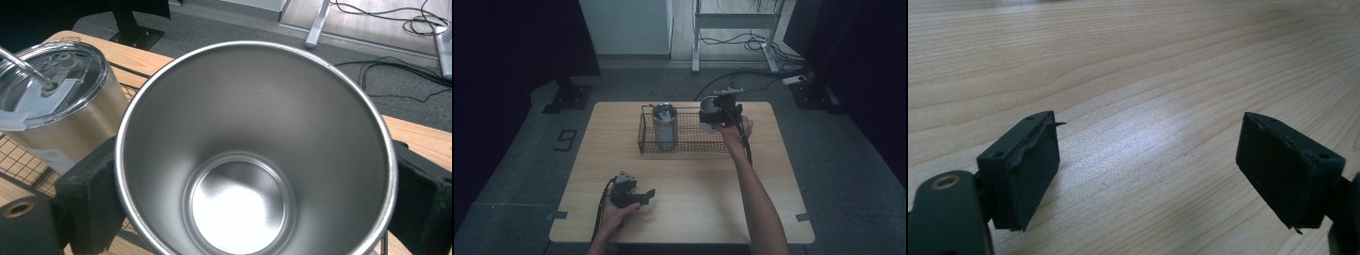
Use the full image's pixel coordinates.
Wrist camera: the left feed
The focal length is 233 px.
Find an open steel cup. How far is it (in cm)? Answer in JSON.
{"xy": [255, 154], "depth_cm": 11.4}
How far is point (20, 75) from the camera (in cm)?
16.5
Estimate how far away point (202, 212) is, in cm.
10.2
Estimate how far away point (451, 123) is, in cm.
116.1
